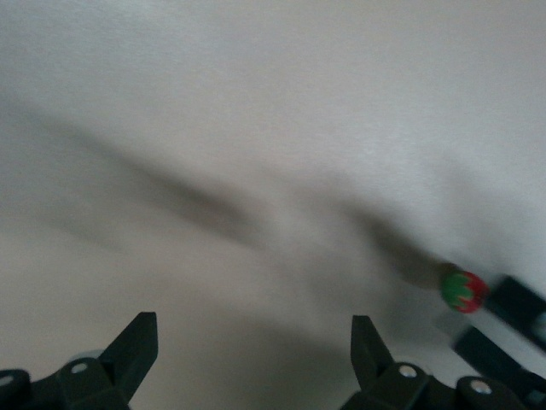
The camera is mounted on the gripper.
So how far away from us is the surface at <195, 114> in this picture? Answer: About 20.4 cm
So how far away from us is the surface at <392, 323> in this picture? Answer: About 26.3 cm
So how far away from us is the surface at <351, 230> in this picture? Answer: About 23.7 cm
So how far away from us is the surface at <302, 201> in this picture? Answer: About 22.7 cm
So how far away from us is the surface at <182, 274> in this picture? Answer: About 23.4 cm
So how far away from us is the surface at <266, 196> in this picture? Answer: About 22.4 cm
